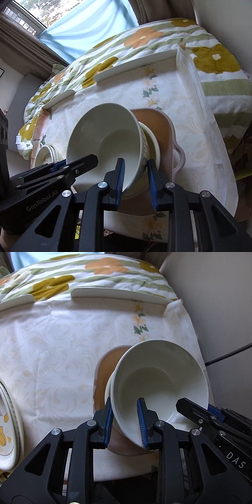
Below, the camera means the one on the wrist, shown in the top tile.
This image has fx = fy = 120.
Q: How much distance separates the camera from the tan dish at (160, 124), in meters?
A: approx. 0.135 m
Q: What's the range from the camera to the surface at (145, 185), in meters?
A: approx. 0.112 m
Q: When you look at this picture and think about how far things are from the camera, which would you say is nearer, the surface at (69, 86) or the surface at (41, 139)?
A: the surface at (41, 139)
Q: Say the depth of the surface at (159, 196). (in meters)
A: approx. 0.064 m
Q: Range to the surface at (102, 38), in meters?
A: approx. 1.061 m
Q: I need to know: is the surface at (120, 118) nearer the camera than the surface at (87, 196) is? Answer yes or no.
A: no
Q: Estimate the true distance between the surface at (69, 86) and the tan dish at (160, 124). (in meters)
A: approx. 0.911 m
